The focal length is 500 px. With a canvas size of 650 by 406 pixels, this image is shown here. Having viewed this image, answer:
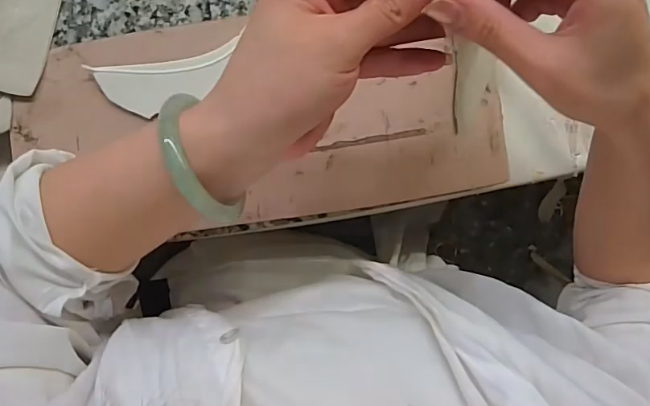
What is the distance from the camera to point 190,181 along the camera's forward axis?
0.716 ft

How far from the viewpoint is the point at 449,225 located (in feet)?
3.77

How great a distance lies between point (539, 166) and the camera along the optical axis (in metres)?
0.39

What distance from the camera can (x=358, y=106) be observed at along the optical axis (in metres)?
0.35

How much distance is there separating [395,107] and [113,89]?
0.21m

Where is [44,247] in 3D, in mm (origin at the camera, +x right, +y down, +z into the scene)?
(-148, 29, 233)

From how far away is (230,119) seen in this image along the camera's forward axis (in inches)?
8.29

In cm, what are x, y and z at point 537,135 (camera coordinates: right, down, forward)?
(17.6, -5.3, 38.4)

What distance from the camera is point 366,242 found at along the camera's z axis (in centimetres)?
47.8

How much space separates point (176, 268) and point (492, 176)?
0.880ft

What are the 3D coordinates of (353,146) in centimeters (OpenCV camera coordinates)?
(2.0, -4.0, 35.3)

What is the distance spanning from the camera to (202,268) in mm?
403

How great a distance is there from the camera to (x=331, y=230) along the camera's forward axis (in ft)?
1.57

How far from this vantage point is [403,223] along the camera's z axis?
47.3cm
